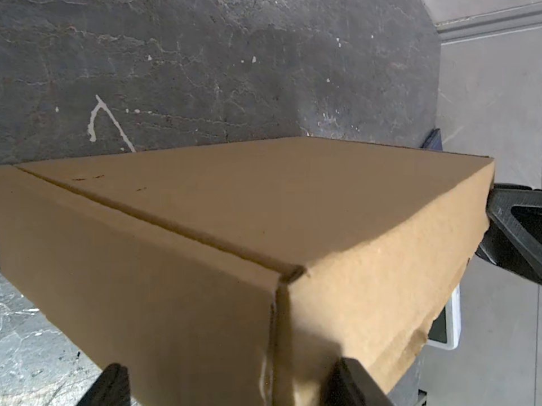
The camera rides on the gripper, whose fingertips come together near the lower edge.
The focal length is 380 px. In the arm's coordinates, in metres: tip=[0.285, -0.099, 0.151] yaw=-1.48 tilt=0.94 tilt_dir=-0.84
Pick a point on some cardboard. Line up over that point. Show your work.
Cardboard: at (222, 265)
Going straight down, the gripper lands at: (227, 390)
Offset right in the image ≈ -0.010 m
Offset up in the image ≈ 0.031 m
Image right, in the arm's axes = (cos(yaw), sin(yaw)) = (cos(-1.48), sin(-1.48)) = (0.091, -0.996)
Image up, in the arm's axes = (-sin(yaw), cos(yaw)) = (0.996, 0.091)
Move = offset right · image right + offset up · image up = -0.010 · (0.091, -0.996) + 0.031 · (0.996, 0.091) = (0.030, 0.013) m
Goal = tip + move = (0.285, -0.099) + (0.030, 0.013) = (0.315, -0.086) m
Length of the move = √(0.030² + 0.013²) = 0.033 m
Already lined up (within 0.02 m)? 0.033 ≥ 0.02, so no
